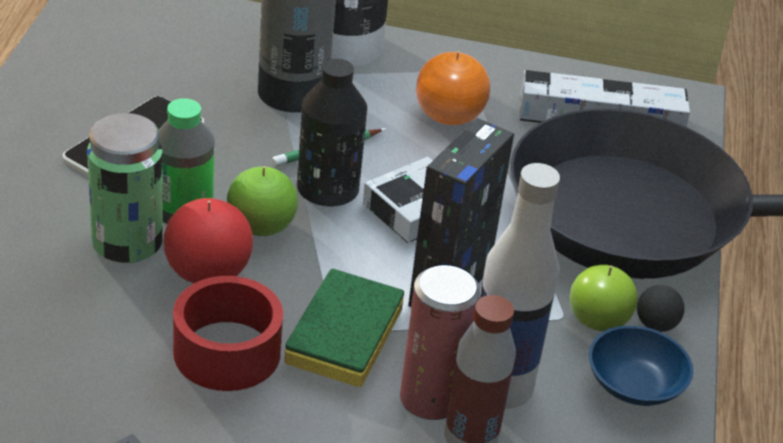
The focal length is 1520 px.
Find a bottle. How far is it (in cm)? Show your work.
Position in the image: (526, 275)
Edge pixels: (483, 278), (554, 292)
Size in the image = sqrt((554 - 483)^2 + (292 - 278)^2) = 72 px
Real size ≈ 5.9 cm
Depth = focal length * real size / size in the image = 1520 * 5.9 / 72 = 124.6 cm
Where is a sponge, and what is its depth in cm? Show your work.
Position in the image: (344, 328)
Edge pixels: (307, 307), (382, 346)
Size in the image = sqrt((382 - 307)^2 + (346 - 307)^2) = 85 px
Real size ≈ 7.6 cm
Depth = focal length * real size / size in the image = 1520 * 7.6 / 85 = 135.9 cm
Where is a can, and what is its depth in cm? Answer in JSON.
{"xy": [436, 339], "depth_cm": 121.7}
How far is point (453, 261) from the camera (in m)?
1.327
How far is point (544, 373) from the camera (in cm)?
133.7
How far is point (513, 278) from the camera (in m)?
1.210
